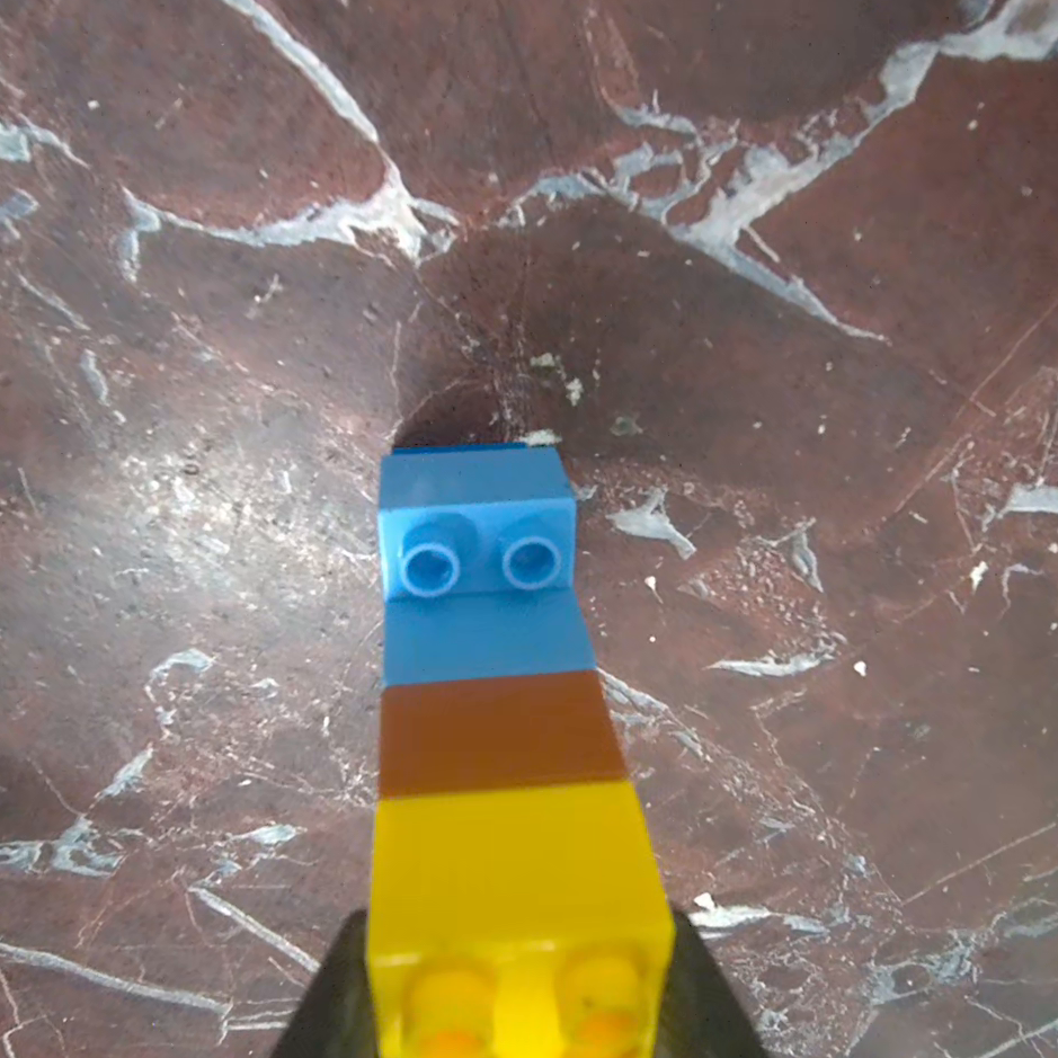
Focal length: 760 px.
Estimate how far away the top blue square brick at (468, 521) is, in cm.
12.1
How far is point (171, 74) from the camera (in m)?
0.138
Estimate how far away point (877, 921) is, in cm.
28.7
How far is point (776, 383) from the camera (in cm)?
18.1
